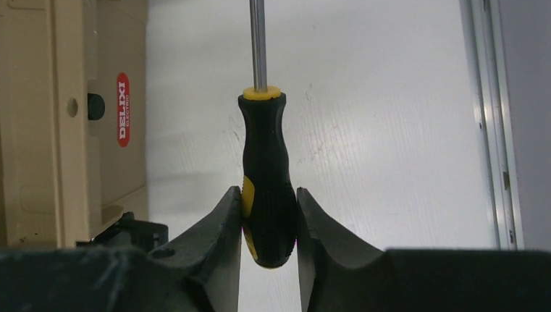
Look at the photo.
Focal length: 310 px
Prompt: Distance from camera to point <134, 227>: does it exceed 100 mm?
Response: yes

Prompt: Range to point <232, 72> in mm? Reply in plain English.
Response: The z-distance from the camera to point <232, 72> is 383 mm.

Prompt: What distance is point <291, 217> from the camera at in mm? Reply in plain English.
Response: From the lens, point <291, 217> is about 136 mm away.

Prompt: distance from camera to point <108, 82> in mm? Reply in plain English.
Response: Looking through the camera, point <108, 82> is about 294 mm away.

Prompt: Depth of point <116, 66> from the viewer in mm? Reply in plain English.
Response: The camera depth at point <116, 66> is 308 mm.

